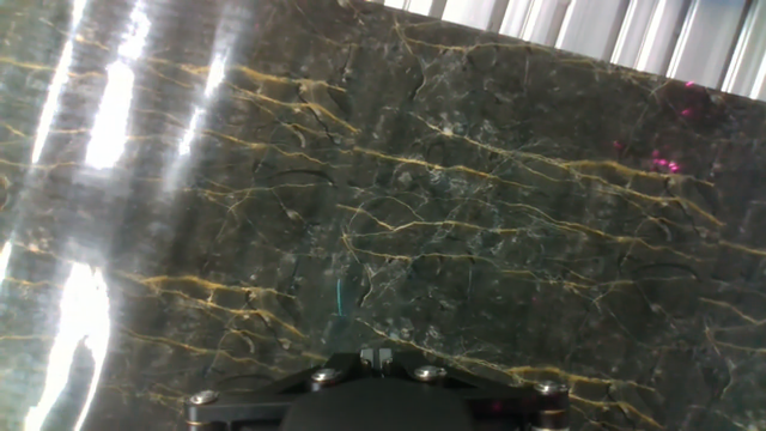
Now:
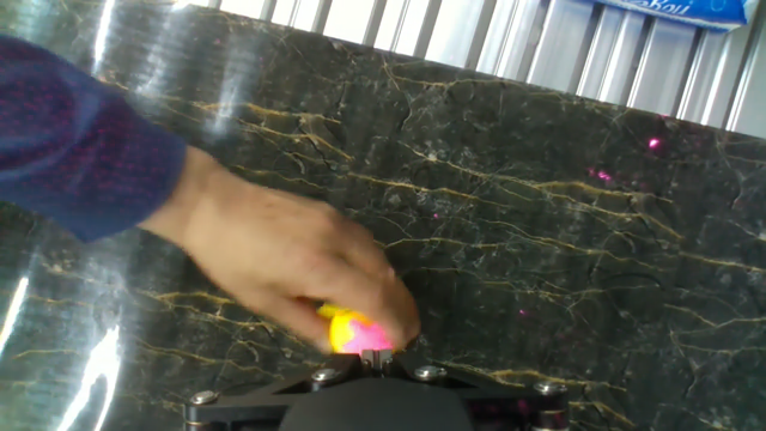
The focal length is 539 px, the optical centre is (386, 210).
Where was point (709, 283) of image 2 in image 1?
[751, 275]
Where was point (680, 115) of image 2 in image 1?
[727, 88]
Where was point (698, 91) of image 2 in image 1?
[749, 60]
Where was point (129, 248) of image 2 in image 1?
[112, 227]
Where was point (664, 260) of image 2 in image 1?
[702, 249]
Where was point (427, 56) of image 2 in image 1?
[445, 16]
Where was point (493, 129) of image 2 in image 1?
[517, 101]
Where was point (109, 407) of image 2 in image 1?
[92, 399]
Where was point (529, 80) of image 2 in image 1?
[559, 45]
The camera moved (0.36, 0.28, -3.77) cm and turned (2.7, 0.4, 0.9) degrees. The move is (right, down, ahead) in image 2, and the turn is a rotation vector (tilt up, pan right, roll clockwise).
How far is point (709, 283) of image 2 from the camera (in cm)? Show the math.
Same point in image 1: (751, 275)
Lens distortion: small
Without the rotation = (751, 275) rotated by (-2.7, -0.4, -0.9) degrees = (749, 295)
Shift in x = 749 − 709 = 40 px
Pixels from centre = 749 − 386 = 363 px
Depth = (focal length × move right − pixels from centre × move ahead) / shift = (539 × 0.36 − 363 × (-3.77)) / 40 = (194.04 − (-1368.51)) / 40 = 1562.55 / 40 = 39.1 cm
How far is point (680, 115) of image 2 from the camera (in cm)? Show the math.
Same point in image 1: (727, 88)
Lens distortion: small
Without the rotation = (727, 88) rotated by (-2.7, -0.4, -0.9) degrees = (717, 110)
Shift in x = 717 − 680 = 37 px
Pixels from centre = 717 − 386 = 331 px
Depth = (focal length × move right − pixels from centre × move ahead) / shift = (539 × 0.36 − 331 × (-3.77)) / 37 = (194.04 − (-1247.87)) / 37 = 1441.91 / 37 = 39.0 cm
